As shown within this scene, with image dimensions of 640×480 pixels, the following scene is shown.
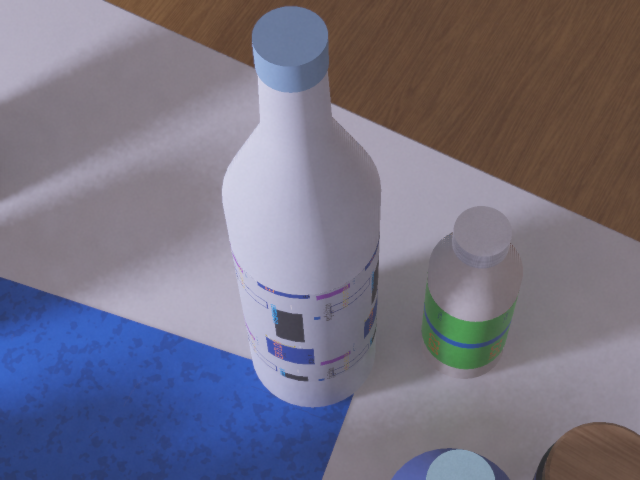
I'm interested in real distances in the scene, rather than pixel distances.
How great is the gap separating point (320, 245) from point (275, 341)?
0.360 ft

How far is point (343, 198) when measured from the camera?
0.54m

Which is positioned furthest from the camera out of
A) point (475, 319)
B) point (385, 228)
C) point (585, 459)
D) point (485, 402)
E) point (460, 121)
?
point (460, 121)

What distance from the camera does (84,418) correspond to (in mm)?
712

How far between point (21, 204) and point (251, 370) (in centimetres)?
19.7

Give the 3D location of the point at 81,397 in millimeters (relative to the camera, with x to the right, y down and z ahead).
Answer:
(-144, 95, 718)

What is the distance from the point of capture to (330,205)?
1.754 feet

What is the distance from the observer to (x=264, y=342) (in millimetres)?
651

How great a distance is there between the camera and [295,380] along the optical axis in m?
0.68

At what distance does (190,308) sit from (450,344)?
0.557 ft

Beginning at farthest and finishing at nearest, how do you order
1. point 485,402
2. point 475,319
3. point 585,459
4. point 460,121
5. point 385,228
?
point 460,121, point 385,228, point 485,402, point 475,319, point 585,459

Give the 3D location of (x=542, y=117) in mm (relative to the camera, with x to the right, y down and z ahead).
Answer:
(328, -180, 1754)

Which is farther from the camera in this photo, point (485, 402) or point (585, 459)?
point (485, 402)

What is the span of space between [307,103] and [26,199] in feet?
1.18

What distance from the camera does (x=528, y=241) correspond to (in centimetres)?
76.3

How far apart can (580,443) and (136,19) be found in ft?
1.50

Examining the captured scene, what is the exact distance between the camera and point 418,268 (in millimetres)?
756

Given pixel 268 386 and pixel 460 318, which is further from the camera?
pixel 268 386

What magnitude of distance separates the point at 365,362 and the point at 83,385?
6.81 inches

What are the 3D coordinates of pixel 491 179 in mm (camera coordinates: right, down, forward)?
(113, -40, 787)

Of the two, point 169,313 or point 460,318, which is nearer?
point 460,318

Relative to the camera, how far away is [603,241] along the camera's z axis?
76.2cm

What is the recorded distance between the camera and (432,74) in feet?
5.90
